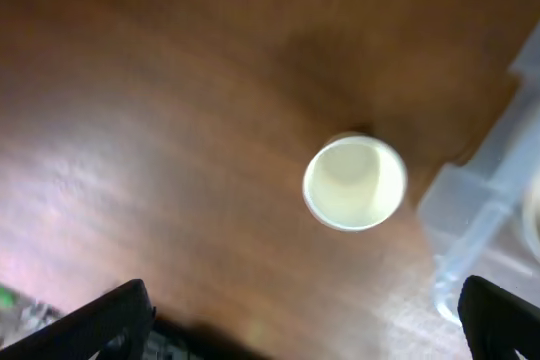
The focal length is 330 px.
For alignment with the cream cup, would you move the gripper left or right? Answer: Horizontally, the cream cup is offset from the gripper to the right.
How far forward is the cream cup, measured from the fingertips along where the gripper points? In m, please. Answer: The along-axis distance from the fingertips to the cream cup works out to 0.224m.
